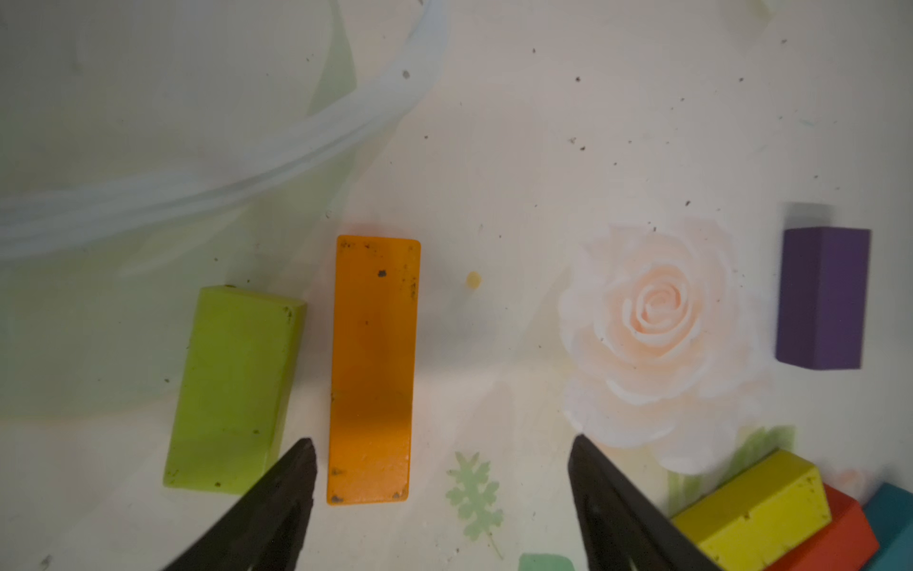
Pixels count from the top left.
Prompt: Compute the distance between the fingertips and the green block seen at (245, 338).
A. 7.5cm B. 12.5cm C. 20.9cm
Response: A. 7.5cm

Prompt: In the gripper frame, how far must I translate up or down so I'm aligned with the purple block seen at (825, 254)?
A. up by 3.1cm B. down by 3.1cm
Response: A. up by 3.1cm

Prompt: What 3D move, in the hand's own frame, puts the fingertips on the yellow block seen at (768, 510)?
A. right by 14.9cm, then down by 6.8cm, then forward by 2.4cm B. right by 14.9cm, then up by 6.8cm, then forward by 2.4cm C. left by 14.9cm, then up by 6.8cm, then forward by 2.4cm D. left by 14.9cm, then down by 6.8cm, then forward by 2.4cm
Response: A. right by 14.9cm, then down by 6.8cm, then forward by 2.4cm

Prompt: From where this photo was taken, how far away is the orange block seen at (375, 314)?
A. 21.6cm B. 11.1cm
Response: B. 11.1cm

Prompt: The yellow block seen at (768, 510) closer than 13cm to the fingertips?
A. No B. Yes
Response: A. No

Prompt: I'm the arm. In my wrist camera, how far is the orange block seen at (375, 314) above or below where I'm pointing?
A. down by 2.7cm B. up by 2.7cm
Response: B. up by 2.7cm

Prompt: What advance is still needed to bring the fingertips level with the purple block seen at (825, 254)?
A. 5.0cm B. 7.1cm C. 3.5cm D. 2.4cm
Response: B. 7.1cm

